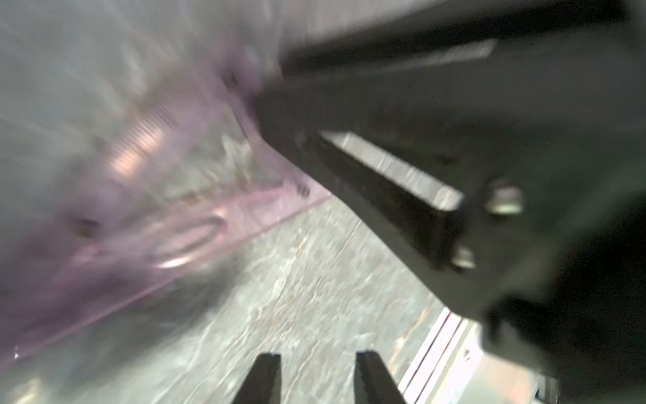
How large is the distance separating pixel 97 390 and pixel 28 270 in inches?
1.52

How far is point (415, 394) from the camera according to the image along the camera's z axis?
0.241 metres

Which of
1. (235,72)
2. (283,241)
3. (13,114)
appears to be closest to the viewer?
(13,114)

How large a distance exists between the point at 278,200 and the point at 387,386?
63mm

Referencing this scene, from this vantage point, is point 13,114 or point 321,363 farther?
point 321,363

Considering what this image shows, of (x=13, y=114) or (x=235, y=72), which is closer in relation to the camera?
(x=13, y=114)

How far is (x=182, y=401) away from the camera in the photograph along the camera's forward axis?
10.8cm

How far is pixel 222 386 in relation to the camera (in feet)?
0.385

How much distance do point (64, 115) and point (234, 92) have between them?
4.2 centimetres

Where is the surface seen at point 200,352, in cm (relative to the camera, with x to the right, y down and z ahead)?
(-4.2, 4.7, 10.8)

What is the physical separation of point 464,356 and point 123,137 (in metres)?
0.314

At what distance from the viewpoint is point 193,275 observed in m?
0.099

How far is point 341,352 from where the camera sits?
16.3 cm

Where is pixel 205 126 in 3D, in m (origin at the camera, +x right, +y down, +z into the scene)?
(-0.034, -0.021, 0.090)

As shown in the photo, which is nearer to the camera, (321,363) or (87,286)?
(87,286)

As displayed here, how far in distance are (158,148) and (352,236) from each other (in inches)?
3.56

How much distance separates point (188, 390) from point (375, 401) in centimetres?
6.8

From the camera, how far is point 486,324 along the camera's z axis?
0.074 m

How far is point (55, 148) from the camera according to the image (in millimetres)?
69

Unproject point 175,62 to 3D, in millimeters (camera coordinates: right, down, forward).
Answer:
(-39, -34, 81)

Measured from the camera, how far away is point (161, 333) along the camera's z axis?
9.7 cm

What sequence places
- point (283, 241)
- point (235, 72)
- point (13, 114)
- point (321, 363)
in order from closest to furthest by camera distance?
1. point (13, 114)
2. point (235, 72)
3. point (283, 241)
4. point (321, 363)

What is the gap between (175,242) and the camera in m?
0.093
